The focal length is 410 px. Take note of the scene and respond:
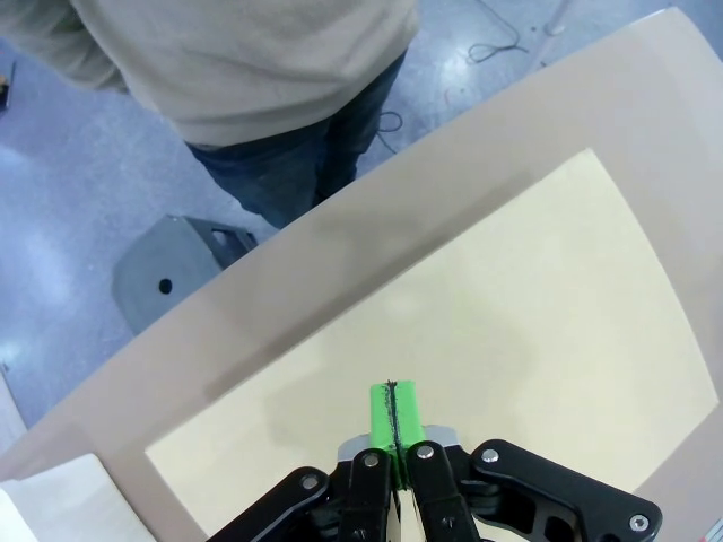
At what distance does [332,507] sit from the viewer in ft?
0.305

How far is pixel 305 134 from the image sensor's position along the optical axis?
0.483 meters

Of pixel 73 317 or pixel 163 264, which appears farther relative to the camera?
pixel 73 317

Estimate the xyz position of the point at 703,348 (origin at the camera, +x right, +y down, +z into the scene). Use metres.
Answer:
(0.371, 0.077, 0.330)

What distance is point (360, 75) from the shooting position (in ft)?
1.337

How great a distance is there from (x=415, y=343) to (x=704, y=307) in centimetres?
36.2

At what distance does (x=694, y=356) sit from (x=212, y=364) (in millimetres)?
378

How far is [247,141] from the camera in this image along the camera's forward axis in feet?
1.459

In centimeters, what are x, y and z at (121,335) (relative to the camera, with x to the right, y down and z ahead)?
(-88.4, 21.4, 132.2)

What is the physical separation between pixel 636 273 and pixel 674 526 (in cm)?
37.4

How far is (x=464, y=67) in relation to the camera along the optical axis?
4.149 ft

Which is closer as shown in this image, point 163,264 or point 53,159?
point 163,264

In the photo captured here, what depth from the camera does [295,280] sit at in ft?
1.108

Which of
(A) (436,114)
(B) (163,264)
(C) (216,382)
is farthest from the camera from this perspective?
(A) (436,114)

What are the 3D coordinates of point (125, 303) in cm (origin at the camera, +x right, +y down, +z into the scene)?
(-54.6, 5.9, 84.2)

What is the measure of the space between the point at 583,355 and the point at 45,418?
0.495 m

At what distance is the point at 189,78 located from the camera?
0.323m

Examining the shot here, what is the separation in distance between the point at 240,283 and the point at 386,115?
107.2 cm

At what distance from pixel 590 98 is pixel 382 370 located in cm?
34.7

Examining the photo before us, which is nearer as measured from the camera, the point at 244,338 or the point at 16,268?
the point at 244,338

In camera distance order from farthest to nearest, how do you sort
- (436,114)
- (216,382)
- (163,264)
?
(436,114), (163,264), (216,382)

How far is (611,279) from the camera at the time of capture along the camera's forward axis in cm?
21.6

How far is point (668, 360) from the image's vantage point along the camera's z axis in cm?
21.3
